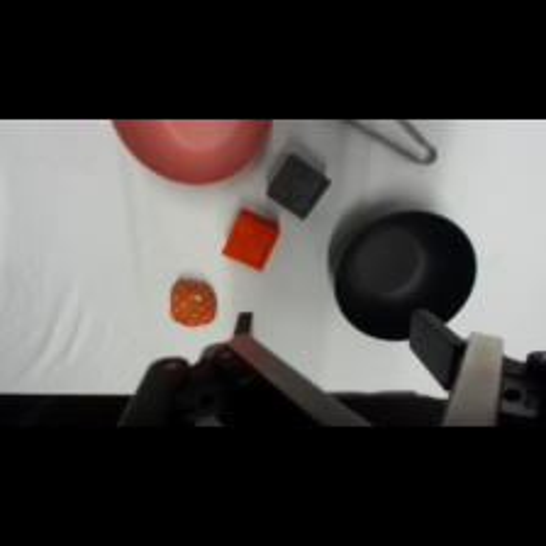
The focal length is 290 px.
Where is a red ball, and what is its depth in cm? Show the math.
Pixel: (191, 303)
Endpoints: (193, 279), (193, 325)
Span in the image = 325 - 279 = 46 px
Physical span ≈ 6.7 cm
Distance = focal length × physical span / span in the image = 290 × 6.7 / 46 = 42.2 cm
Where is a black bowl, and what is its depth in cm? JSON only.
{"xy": [403, 271], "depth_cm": 42.6}
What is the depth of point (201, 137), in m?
0.361
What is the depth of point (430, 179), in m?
0.384
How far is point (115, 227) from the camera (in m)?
0.409
